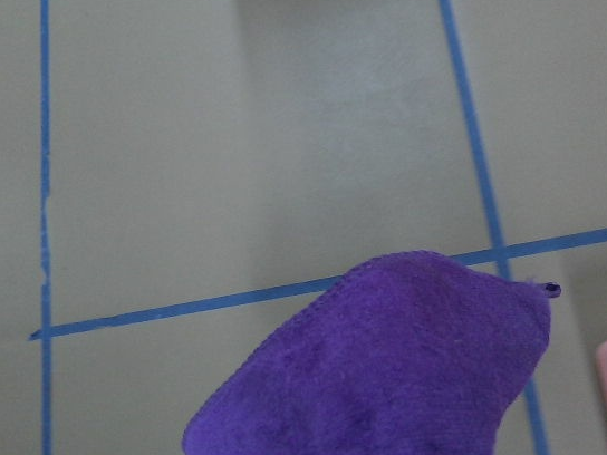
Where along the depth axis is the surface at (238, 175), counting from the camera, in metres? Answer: About 0.464 m
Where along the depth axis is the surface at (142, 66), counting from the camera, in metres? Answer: About 0.515 m
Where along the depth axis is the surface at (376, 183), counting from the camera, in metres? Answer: About 0.435 m
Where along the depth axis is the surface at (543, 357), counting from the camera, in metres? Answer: About 0.379 m
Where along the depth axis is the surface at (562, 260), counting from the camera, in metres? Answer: About 0.391 m
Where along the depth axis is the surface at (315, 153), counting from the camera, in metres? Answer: About 0.453 m
